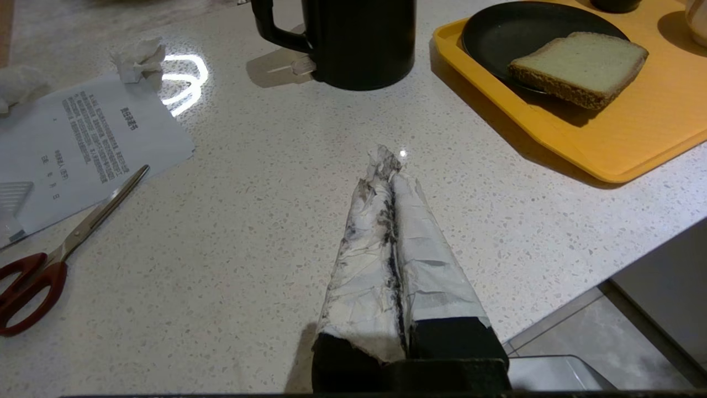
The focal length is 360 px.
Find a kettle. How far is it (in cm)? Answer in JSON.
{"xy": [358, 41], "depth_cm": 40.3}
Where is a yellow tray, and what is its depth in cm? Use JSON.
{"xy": [607, 148], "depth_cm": 37.3}
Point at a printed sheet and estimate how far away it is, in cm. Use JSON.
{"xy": [88, 143], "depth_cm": 43.9}
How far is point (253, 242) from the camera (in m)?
0.333
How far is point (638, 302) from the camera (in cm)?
104.3
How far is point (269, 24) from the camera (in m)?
0.388
